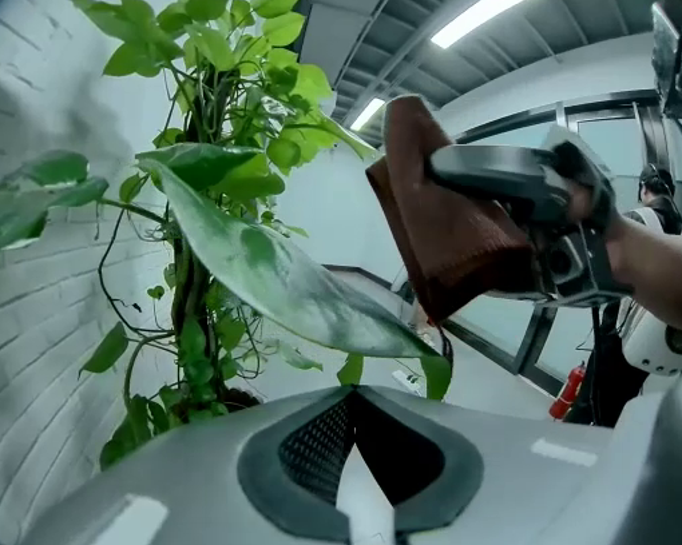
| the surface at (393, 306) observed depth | 281 cm |
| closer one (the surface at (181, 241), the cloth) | the cloth |
